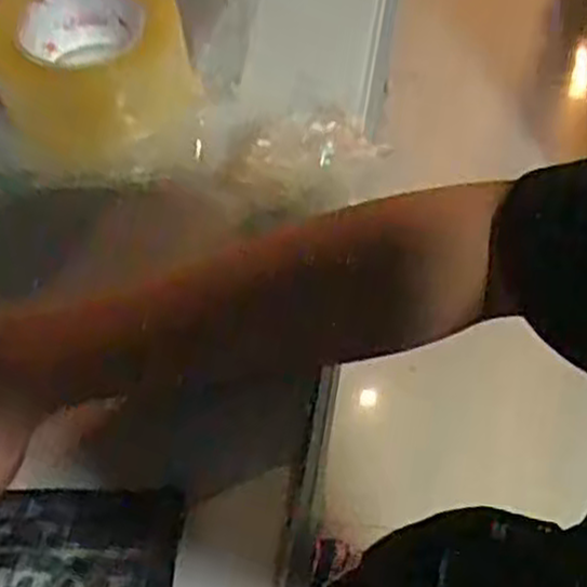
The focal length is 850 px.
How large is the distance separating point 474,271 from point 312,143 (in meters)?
0.117

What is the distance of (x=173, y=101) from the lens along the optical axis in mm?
558

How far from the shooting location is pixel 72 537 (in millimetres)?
382

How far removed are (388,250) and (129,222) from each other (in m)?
0.170

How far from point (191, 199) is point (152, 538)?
21.0cm

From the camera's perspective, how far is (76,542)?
0.380 meters

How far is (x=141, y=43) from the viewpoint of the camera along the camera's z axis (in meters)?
0.555

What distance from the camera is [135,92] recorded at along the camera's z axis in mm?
544

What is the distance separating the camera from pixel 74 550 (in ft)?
1.240

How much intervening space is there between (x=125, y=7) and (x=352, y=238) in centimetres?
25.0

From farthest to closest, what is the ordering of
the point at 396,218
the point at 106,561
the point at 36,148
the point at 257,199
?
the point at 36,148 > the point at 257,199 > the point at 396,218 > the point at 106,561

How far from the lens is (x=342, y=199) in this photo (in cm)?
48.9

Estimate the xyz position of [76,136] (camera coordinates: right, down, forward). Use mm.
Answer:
(-135, -97, 550)

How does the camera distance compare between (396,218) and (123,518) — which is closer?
(123,518)

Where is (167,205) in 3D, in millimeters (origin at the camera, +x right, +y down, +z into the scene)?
(-74, -51, 515)

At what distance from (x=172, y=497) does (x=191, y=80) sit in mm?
294

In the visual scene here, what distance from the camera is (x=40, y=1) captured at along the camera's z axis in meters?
0.564

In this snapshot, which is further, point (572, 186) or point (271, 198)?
point (271, 198)

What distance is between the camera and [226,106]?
22.48 inches

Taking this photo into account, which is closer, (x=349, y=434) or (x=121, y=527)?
(x=121, y=527)

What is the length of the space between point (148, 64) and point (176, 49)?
2.4 cm

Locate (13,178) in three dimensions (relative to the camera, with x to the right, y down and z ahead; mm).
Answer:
(-174, -71, 552)

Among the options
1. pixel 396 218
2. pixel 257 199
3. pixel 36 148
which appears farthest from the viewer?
pixel 36 148
